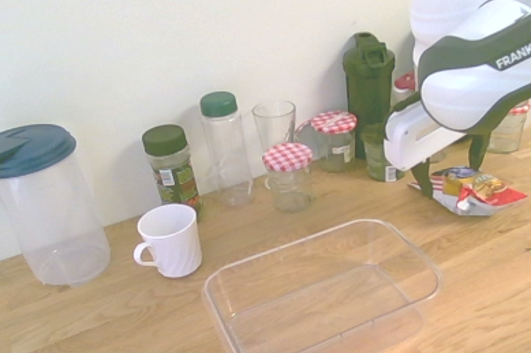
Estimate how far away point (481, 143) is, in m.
0.761
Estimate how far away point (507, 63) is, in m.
0.439
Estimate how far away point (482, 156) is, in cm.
78.2
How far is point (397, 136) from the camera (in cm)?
65.5
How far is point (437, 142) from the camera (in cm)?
69.6
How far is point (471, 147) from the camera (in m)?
0.785
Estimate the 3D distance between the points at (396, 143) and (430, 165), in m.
0.091
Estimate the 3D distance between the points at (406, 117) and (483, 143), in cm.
17.0
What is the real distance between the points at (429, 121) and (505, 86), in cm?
20.9
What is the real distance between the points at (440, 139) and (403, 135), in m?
0.068
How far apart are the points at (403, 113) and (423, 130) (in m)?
0.038
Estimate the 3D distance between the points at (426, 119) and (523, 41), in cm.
23.9
